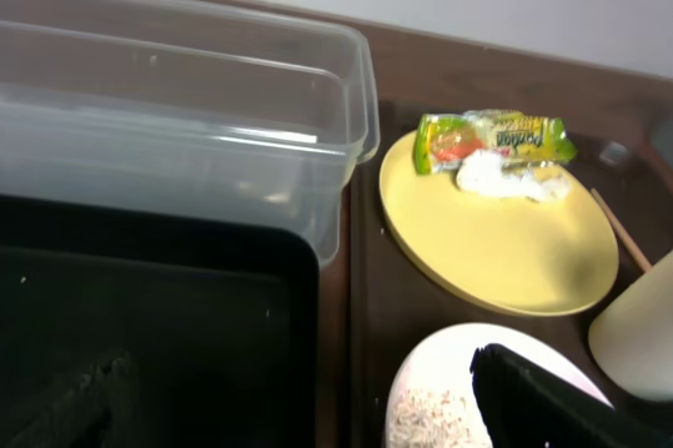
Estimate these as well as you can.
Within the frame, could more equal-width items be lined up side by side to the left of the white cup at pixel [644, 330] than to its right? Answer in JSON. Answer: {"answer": "yes"}
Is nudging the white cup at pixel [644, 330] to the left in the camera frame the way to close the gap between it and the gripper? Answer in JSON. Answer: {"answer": "yes"}
